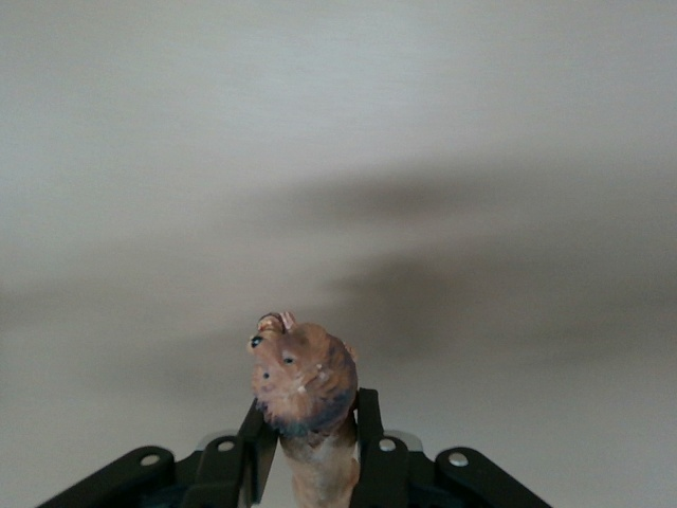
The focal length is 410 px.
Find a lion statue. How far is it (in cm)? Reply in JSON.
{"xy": [305, 386], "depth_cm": 12.1}
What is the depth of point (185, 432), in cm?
31.5
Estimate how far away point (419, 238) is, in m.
0.26
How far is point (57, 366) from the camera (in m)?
0.30
